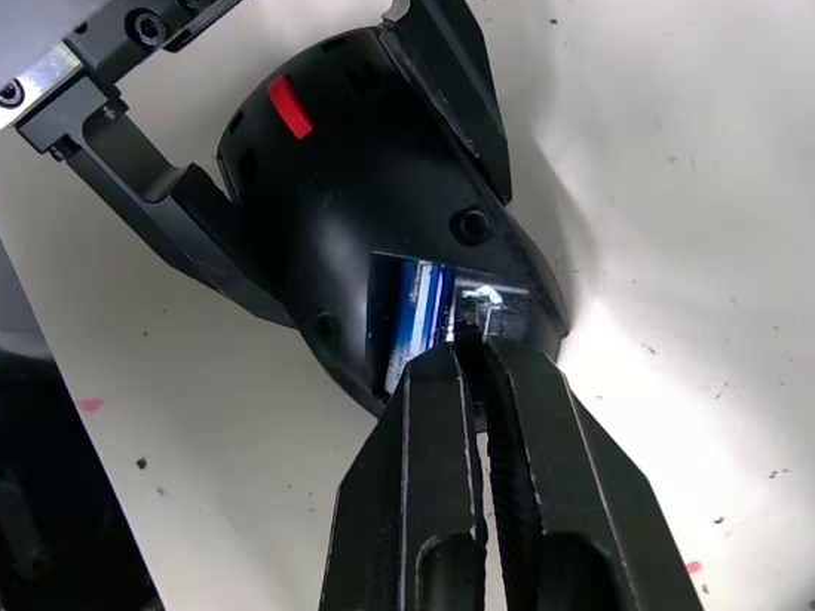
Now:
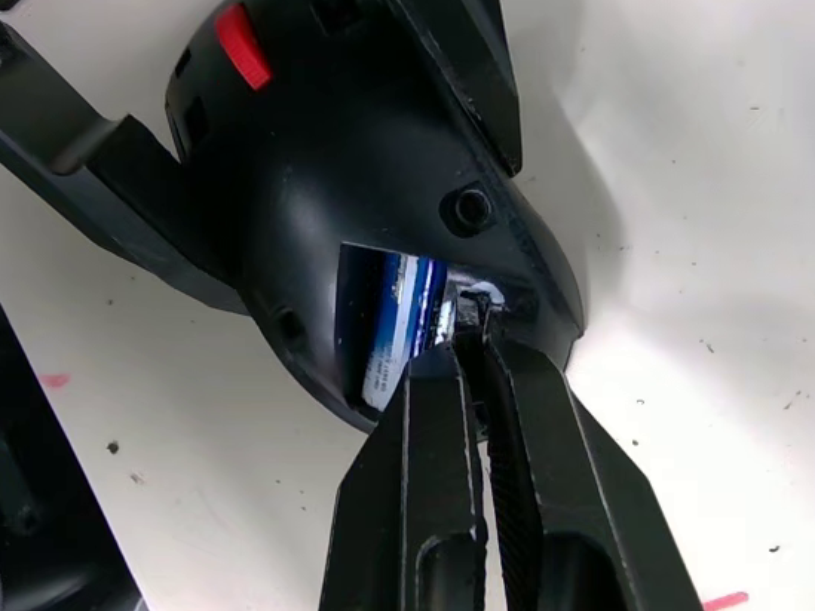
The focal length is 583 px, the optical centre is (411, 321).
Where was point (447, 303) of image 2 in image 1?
[455, 305]
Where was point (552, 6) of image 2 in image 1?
[529, 78]
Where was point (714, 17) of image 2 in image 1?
[654, 85]
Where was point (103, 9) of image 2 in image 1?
[162, 84]
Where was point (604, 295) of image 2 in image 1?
[582, 304]
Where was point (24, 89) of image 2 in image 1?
[122, 136]
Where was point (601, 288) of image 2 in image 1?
[579, 298]
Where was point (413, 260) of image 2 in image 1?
[427, 270]
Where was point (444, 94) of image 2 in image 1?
[449, 139]
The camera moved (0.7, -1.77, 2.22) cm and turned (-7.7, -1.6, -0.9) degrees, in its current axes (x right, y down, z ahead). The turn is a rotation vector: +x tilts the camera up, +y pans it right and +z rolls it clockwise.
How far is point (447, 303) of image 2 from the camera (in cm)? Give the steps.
In image 1: (455, 305)
Lens distortion: small
With the camera's turn undone = (455, 305) rotated by (7.7, 1.6, 0.9) degrees = (473, 227)
Shift in y = 227 - 303 = -76 px
Pixels from centre = 227 - 321 = -94 px
Depth = (focal length × move down - pixels from centre × move ahead) / shift = (583 × (-1.77) - (-94) × 2.22) / (-76) = (-1031.91 - (-208.68)) / (-76) = -823.23 / (-76) = 10.8 cm
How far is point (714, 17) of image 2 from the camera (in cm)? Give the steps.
In image 1: (654, 85)
Lens distortion: small
With the camera's turn undone = (654, 85) rotated by (7.7, 1.6, 0.9) degrees = (695, -11)
Shift in y = -11 - 17 = -28 px
Pixels from centre = -11 - 321 = -332 px
Depth = (focal length × move down - pixels from centre × move ahead) / shift = (583 × (-1.77) - (-332) × 2.22) / (-28) = (-1031.91 - (-737.04)) / (-28) = -294.87 / (-28) = 10.5 cm
